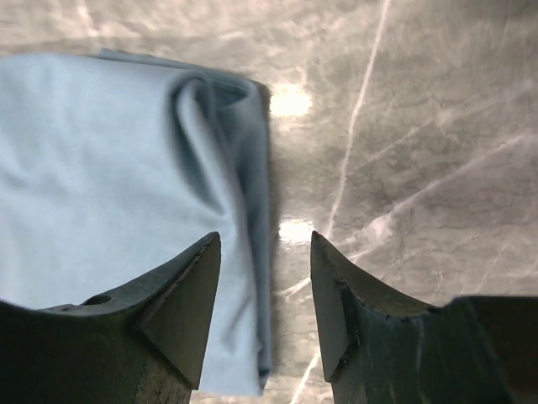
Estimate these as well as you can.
The lateral offset of the cloth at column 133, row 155 from the gripper fingertips is 8 cm left.
Depth-wise, along the approach, the cloth lies in front of the fingers by 6 cm.
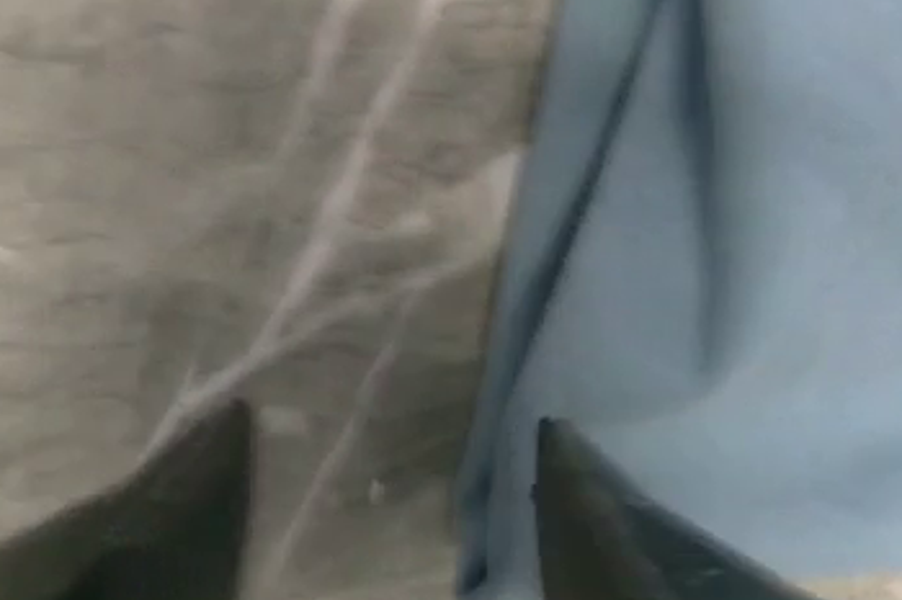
The lateral offset of the blue cloth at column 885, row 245 from the gripper fingertips is 10 cm right.
Depth-wise, along the approach, the blue cloth lies in front of the fingers by 6 cm.
